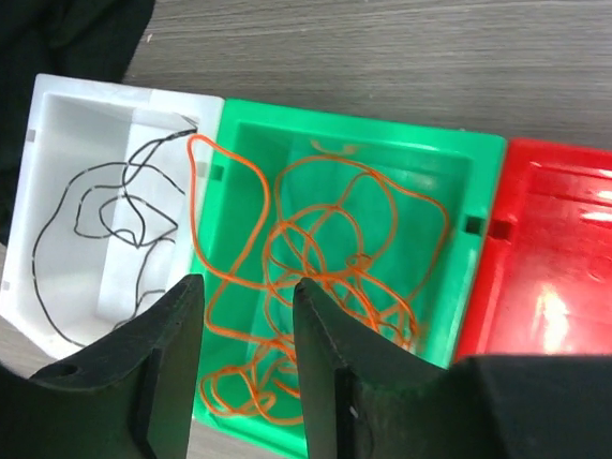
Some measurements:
Prompt: Can you tell how far the point at (140, 354) is from the camera?
Response: Estimated at 0.081 metres.

Prompt: Taking depth into account, what's the distance between the point at (140, 354) and the point at (525, 52)?
Response: Straight line: 0.249 metres.

Prompt: Which is farther out, the point at (566, 104) or the point at (306, 344)?
Response: The point at (566, 104), I'd say.

Prompt: Compute the depth of the point at (525, 52) in camera coordinates.
Response: 0.251 metres, roughly.

Prompt: I'm checking: the point at (379, 84) further than 0.2 metres from the camera? Write 1 for yes and 0 for no.
Response: 1

